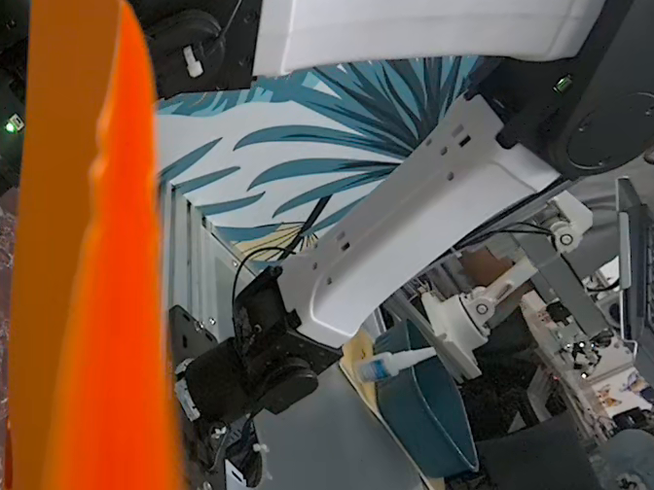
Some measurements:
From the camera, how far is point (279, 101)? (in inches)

Maybe 31.6 inches.

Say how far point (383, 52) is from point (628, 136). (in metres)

I get 0.157 metres.

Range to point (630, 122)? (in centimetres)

Roughly 44.7 centimetres from the viewpoint.

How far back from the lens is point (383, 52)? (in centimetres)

Around 38.2 centimetres.

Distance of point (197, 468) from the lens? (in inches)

Somewhere near 21.6 inches.

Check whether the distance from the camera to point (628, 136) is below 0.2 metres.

no

